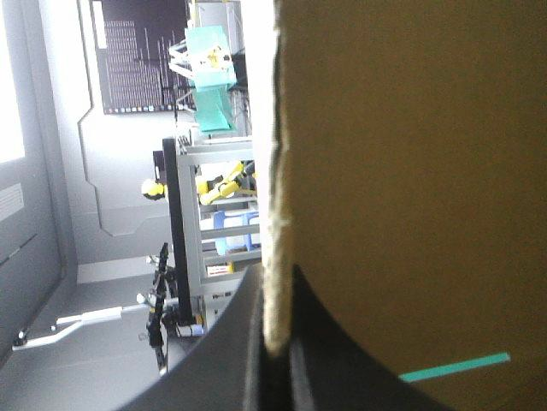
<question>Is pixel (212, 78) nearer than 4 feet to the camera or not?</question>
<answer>no</answer>
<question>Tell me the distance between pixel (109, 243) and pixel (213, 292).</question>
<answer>From pixel (109, 243) to pixel (213, 292) it is 11.8 feet.</answer>
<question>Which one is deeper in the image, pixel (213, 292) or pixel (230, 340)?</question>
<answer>Out of pixel (230, 340) and pixel (213, 292), the one further from the camera is pixel (213, 292).</answer>
